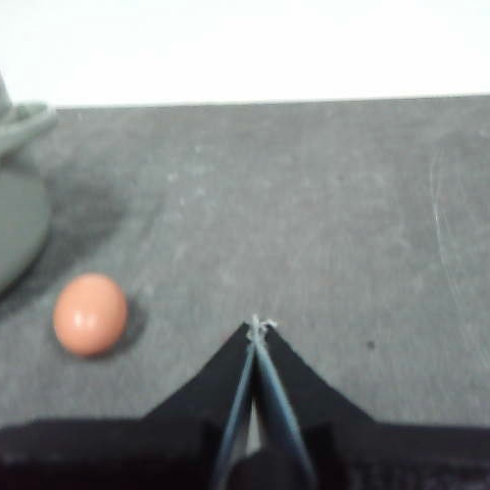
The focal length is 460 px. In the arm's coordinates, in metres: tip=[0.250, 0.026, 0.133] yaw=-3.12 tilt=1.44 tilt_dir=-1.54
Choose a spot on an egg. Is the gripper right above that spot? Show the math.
Egg: at (90, 314)
Where the gripper would land: below the picture
Gap right in the picture: about -0.104 m
Gap up in the picture: about 0.114 m
Picture right, in the arm's axes = (cos(yaw), sin(yaw)) = (cos(-3.12), sin(-3.12)) = (-1.000, -0.022)
Picture up, in the arm's axes = (-sin(yaw), cos(yaw)) = (0.022, -1.000)
Move = gap right * picture right + gap up * picture up = -0.104 * (-1.000, -0.022) + 0.114 * (0.022, -1.000) = (0.107, -0.112) m
Goal = tip + move = (0.250, 0.026) + (0.107, -0.112) = (0.357, -0.086) m
Distance to move = sqrt(0.107^2 + (-0.112)^2) = 0.155 m
Lined up (within 0.02 m)? 0.155 >= 0.02, so no
